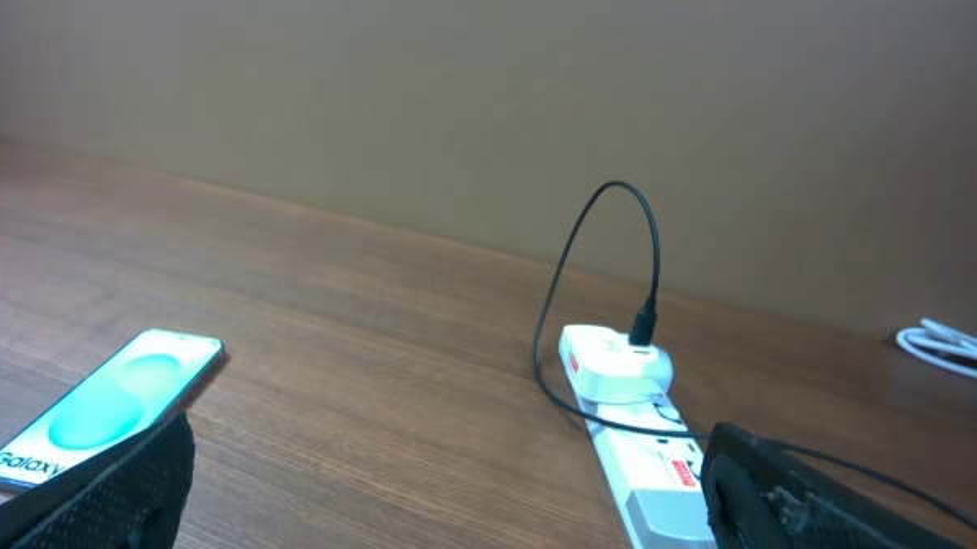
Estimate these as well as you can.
In a mirror-image copy of the picture, is the phone near (129, 392) farther left than the white power strip near (620, 374)? Format: JSON -> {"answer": "no"}
Suppose the robot wants the phone near (129, 392) dead centre in its view. Should it rotate the camera left or right? Format: JSON -> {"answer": "left"}
